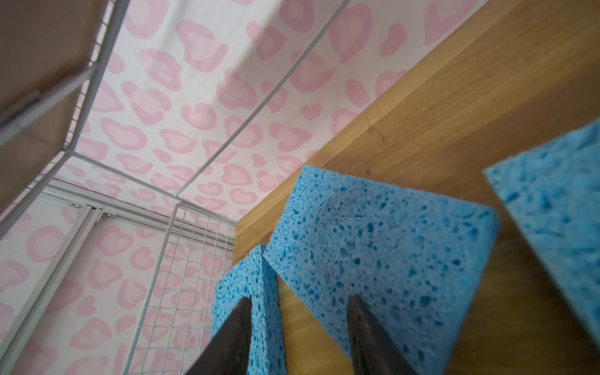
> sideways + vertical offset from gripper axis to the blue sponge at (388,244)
Right 42 mm / up 22 mm
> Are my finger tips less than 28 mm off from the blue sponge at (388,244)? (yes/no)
No
